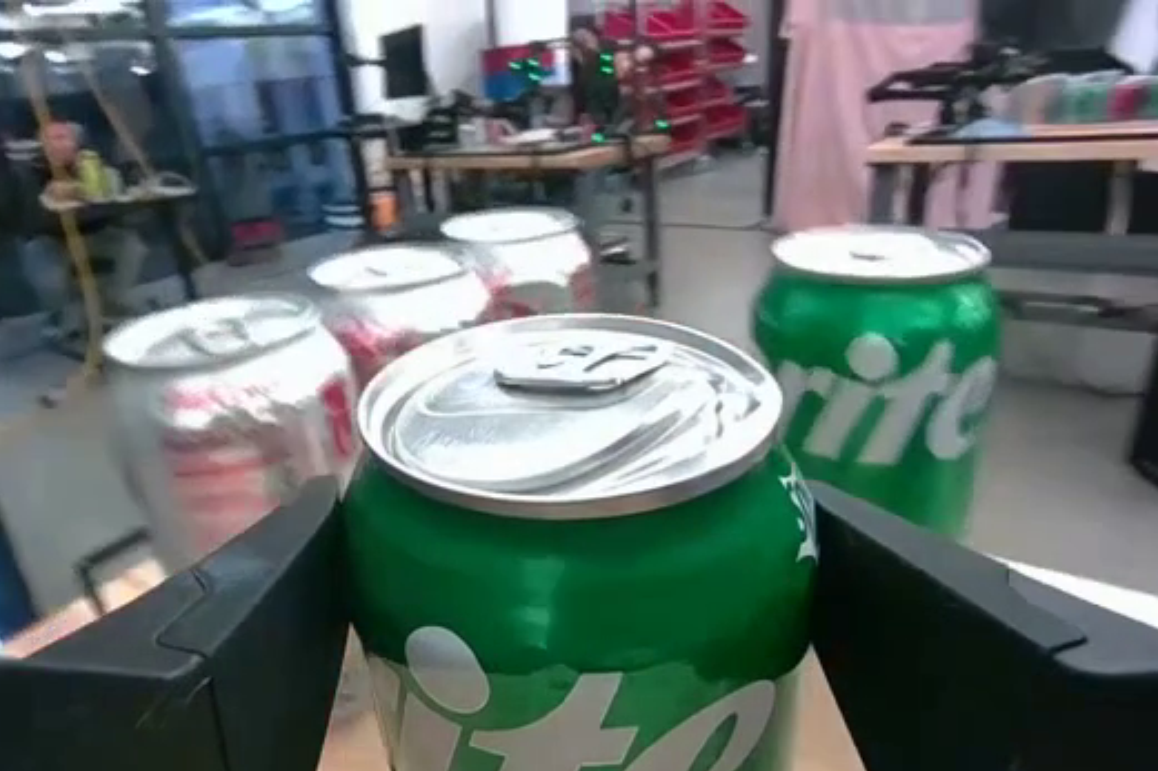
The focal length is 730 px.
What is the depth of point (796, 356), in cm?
19.5
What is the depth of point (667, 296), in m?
3.61
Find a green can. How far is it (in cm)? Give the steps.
Location: (885, 365)
Opposite edges: (759, 347), (993, 393)
Size in the image = sqrt((993 - 759)**2 + (393 - 347)**2) = 238 px
True size ~ 6.1 cm
Distance = focal length * true size / size in the image = 730 * 6.1 / 238 = 18.7 cm
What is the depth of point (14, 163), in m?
3.01
